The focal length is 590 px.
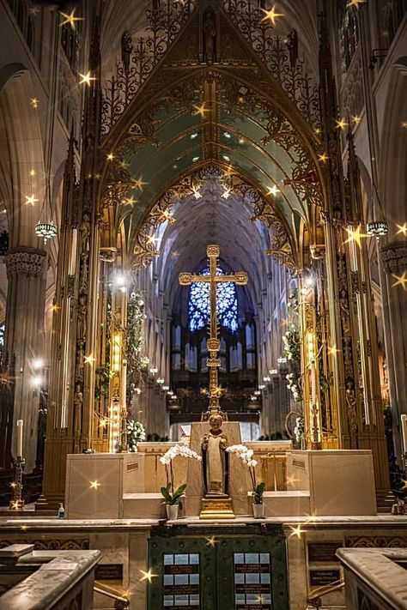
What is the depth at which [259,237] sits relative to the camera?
29.3 meters

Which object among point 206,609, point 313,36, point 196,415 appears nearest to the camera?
point 206,609

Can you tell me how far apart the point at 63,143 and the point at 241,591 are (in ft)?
41.3

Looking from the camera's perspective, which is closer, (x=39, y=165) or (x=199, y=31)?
(x=199, y=31)

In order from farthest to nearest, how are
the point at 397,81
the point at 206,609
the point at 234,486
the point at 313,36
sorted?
the point at 313,36 → the point at 397,81 → the point at 234,486 → the point at 206,609

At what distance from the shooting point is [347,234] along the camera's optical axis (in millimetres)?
8102

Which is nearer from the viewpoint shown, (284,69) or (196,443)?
(196,443)

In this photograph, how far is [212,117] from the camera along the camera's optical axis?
9930 mm

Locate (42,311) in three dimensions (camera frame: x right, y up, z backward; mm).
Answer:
(-3762, -140, -13750)

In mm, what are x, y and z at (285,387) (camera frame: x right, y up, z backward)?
(3713, -3732, -26641)

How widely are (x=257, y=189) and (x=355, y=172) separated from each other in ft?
9.25

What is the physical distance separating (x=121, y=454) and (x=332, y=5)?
1473 centimetres

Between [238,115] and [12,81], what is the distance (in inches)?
213

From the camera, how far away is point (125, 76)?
28.8 ft

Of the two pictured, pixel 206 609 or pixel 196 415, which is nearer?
pixel 206 609

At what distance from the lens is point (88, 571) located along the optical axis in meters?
3.52

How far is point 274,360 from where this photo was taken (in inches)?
1123

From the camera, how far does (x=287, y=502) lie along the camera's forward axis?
6.65 m

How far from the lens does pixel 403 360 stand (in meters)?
12.8

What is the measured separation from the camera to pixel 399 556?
3.48m

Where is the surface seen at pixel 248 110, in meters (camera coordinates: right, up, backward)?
(0.74, 3.21, -9.70)

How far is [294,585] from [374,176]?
33.4ft

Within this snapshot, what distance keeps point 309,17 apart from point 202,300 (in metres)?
25.0
